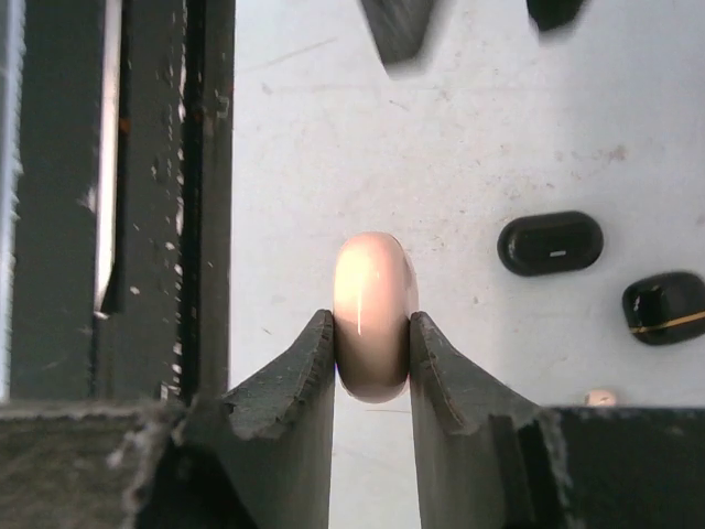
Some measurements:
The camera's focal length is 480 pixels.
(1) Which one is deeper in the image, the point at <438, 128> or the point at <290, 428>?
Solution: the point at <438, 128>
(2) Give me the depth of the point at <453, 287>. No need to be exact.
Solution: approx. 32 cm
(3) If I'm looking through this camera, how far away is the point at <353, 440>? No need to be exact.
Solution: approx. 32 cm
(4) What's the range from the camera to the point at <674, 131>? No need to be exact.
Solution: approx. 31 cm
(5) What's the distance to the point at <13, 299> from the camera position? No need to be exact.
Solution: approx. 34 cm
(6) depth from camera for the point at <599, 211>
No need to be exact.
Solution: approx. 31 cm
